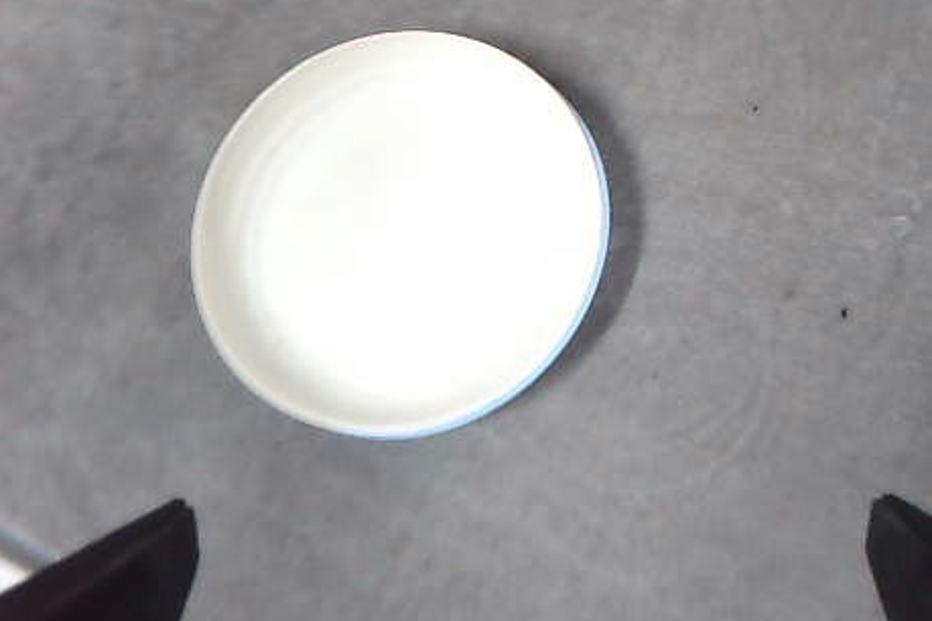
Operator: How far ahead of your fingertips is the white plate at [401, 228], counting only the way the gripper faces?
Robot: 33.7 centimeters
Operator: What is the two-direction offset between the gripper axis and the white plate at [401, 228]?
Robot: left 6.6 centimeters, down 5.6 centimeters
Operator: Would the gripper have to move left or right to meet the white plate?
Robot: left
